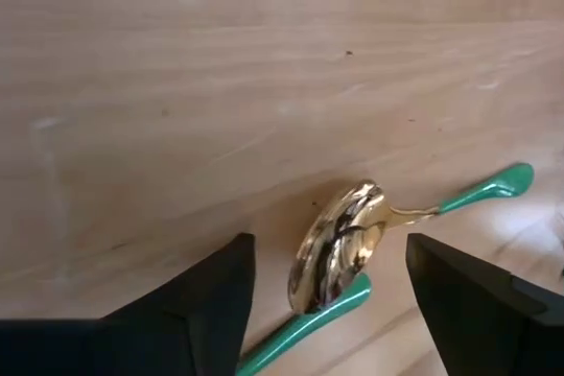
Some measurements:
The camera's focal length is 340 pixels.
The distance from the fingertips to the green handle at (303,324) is 3.3 centimeters.
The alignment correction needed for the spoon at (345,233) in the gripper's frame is 0.5 centimeters right and 0.6 centimeters up.
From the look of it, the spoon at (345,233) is 10.7 centimeters from the camera.
